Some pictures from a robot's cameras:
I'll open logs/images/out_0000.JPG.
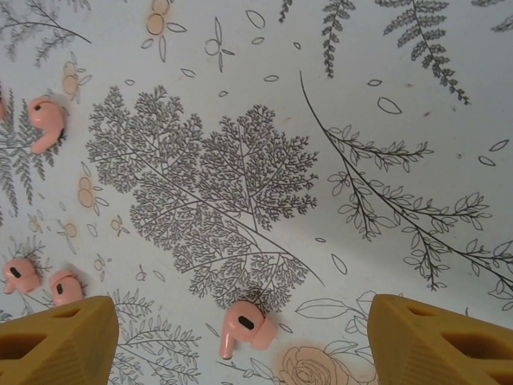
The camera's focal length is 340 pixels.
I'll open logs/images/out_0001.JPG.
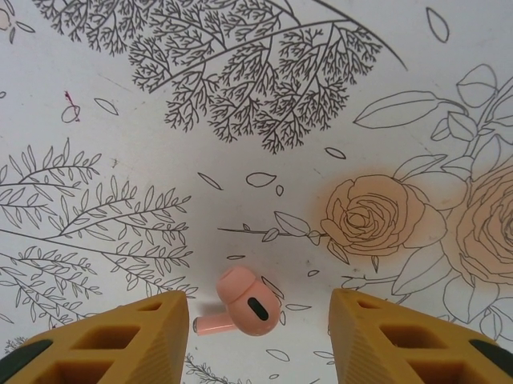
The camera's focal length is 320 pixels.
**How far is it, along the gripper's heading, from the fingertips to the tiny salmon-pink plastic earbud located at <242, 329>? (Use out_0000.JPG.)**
2.8 centimeters from the fingertips.

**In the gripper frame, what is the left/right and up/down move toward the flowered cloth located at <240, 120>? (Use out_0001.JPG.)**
Shift 0.5 centimeters left and 5.1 centimeters up.

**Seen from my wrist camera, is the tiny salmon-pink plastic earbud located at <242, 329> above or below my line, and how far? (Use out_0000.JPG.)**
You need 3.9 centimeters down.

